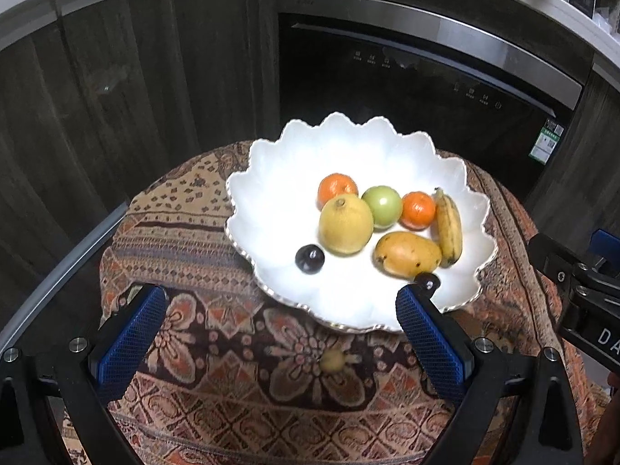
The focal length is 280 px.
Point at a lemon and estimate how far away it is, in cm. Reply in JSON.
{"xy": [346, 218], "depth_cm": 25.1}
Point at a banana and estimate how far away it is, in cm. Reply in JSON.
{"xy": [447, 214], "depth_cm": 27.0}
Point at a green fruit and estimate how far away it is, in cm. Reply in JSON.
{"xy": [384, 202], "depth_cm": 28.2}
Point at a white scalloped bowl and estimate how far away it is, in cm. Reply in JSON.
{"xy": [275, 218], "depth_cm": 30.6}
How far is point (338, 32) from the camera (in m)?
0.441
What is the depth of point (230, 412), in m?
0.186
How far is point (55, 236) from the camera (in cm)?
31.4
